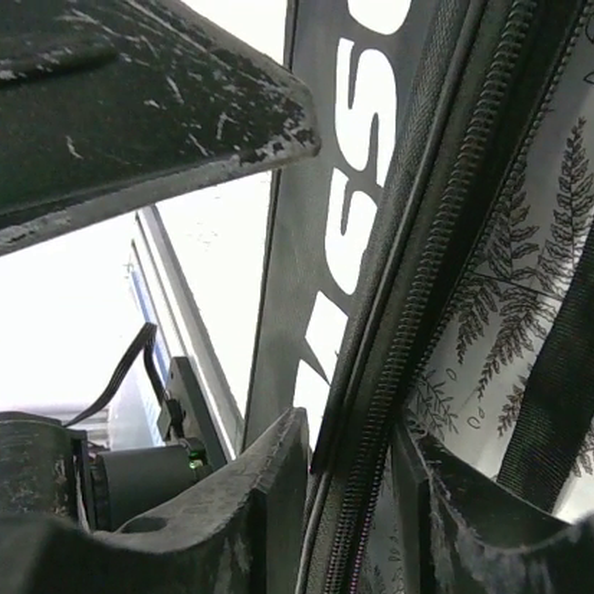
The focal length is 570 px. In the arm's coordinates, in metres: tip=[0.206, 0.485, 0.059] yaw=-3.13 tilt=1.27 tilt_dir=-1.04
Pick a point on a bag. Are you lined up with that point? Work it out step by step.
Bag: pixel (555, 337)
Where the gripper would land if lowered vertically: (345, 424)
Error right in the image ≈ 0.036 m
Error up in the image ≈ 0.022 m
Image right, in the arm's axes = (cos(yaw), sin(yaw)) = (cos(-3.13), sin(-3.13)) = (-1.000, -0.012)
Image up, in the arm's axes = (-sin(yaw), cos(yaw)) = (0.012, -1.000)
Move = error right × image right + error up × image up = 0.036 × (-1.000, -0.012) + 0.022 × (0.012, -1.000) = (-0.036, -0.022) m
Goal = tip + move = (0.206, 0.485) + (-0.036, -0.022) = (0.170, 0.463) m
Length of the move = √((-0.036)² + (-0.022)²) = 0.042 m
Lined up (within 0.02 m)? 0.042 ≥ 0.02, so no
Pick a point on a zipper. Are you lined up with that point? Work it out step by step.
Zipper: pixel (422, 320)
Where the gripper would land if lowered vertically: (345, 424)
Error right in the image ≈ 0.026 m
Error up in the image ≈ 0.025 m
Image right, in the arm's axes = (cos(yaw), sin(yaw)) = (cos(-3.13), sin(-3.13)) = (-1.000, -0.012)
Image up, in the arm's axes = (-sin(yaw), cos(yaw)) = (0.012, -1.000)
Move = error right × image right + error up × image up = 0.026 × (-1.000, -0.012) + 0.025 × (0.012, -1.000) = (-0.026, -0.025) m
Goal = tip + move = (0.206, 0.485) + (-0.026, -0.025) = (0.180, 0.460) m
Length of the move = √((-0.026)² + (-0.025)²) = 0.036 m
Lined up (within 0.02 m)? 0.036 ≥ 0.02, so no
